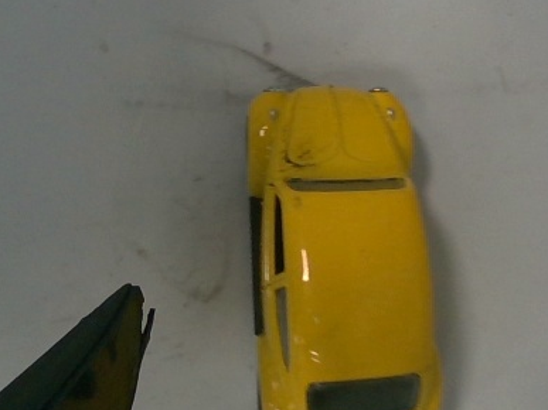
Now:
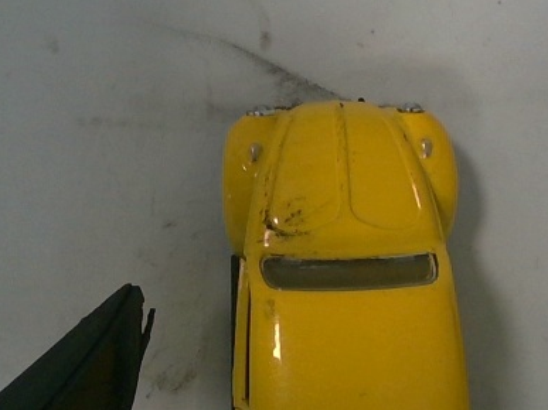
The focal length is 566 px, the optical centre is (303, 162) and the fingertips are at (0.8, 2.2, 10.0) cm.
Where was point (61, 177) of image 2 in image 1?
[113, 144]
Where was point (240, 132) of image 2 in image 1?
[260, 102]
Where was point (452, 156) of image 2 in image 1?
[408, 123]
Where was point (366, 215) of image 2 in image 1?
[354, 153]
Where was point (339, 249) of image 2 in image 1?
[337, 174]
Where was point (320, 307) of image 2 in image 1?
[329, 207]
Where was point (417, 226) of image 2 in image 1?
[388, 161]
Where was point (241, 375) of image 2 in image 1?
[272, 258]
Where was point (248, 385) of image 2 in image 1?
[282, 259]
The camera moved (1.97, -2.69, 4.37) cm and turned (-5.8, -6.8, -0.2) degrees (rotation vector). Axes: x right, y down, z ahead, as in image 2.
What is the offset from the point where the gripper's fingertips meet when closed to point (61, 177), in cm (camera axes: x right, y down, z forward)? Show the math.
Match in image 1: (113, 144)
Lens distortion: small
Without the rotation = (113, 144) rotated by (5.8, 6.8, 0.2) degrees = (184, 87)
Parallax in x = 184 - 61 = 123 px
Pixels from centre = 184 - 303 = -119 px
Depth = (focal length × move right - pixels from centre × move ahead) / parallax = (566 × 1.97 - (-119) × 4.37) / 123 = (1115.02 - (-520.03)) / 123 = 1635.05 / 123 = 13.3 cm
Right of the camera = (x - centre x) × depth / focal length = (61 - 303) × 13.3 / 566 = -5.7 cm
Down from the camera = (y - centre y) × depth / focal length = (177 - 162) × 13.3 / 566 = 0.4 cm
From the fingertips = (right, down, depth) - fingertips = (-5.7, 0.4, 13.3) - (0.8, 2.2, 10.0) = (-6.5, -1.8, 3.3) cm
Is that point where the fingertips would close? no
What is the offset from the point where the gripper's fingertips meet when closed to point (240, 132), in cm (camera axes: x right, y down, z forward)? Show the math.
Match in image 1: (260, 102)
Lens distortion: small
Without the rotation = (260, 102) rotated by (5.8, 6.8, 0.2) degrees = (327, 43)
Parallax in y = 43 - 132 = -89 px
Pixels from centre = 43 - 162 = -119 px
Depth = (focal length × move down - pixels from centre × move ahead) / parallax = (566 × (-2.69) - (-119) × 4.37) / (-89) = (-1522.54 - (-520.03)) / (-89) = -1002.51 / (-89) = 11.3 cm
Right of the camera = (x - centre x) × depth / focal length = (240 - 303) × 11.3 / 566 = -1.3 cm
Down from the camera = (y - centre y) × depth / focal length = (132 - 162) × 11.3 / 566 = -0.6 cm
From the fingertips = (right, down, depth) - fingertips = (-1.3, -0.6, 11.3) - (0.8, 2.2, 10.0) = (-2.1, -2.8, 1.3) cm
Is that point where the fingertips would close? no
